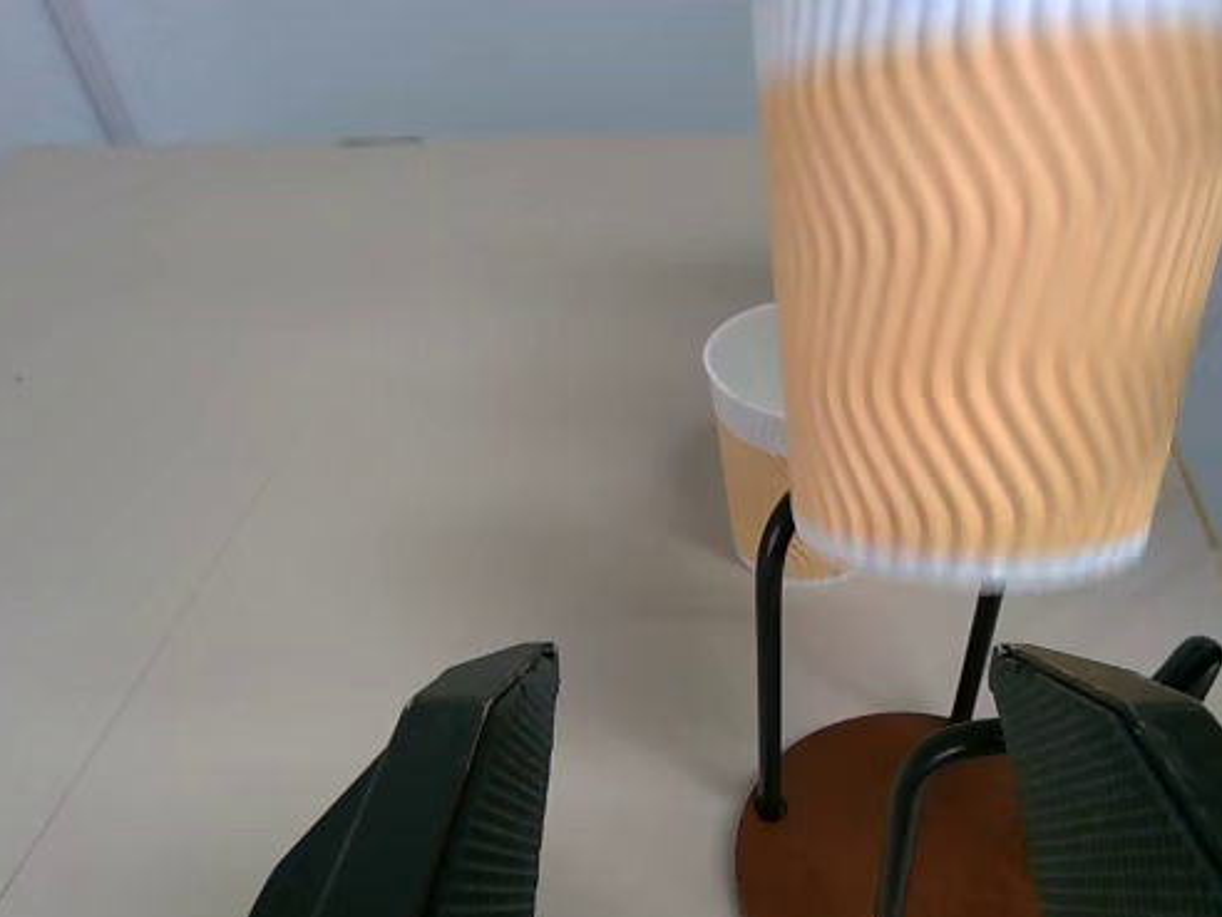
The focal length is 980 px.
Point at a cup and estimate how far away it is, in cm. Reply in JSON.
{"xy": [1002, 175], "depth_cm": 12.9}
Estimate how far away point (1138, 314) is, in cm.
14.0
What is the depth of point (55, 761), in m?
0.335
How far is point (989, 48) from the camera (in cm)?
12.2
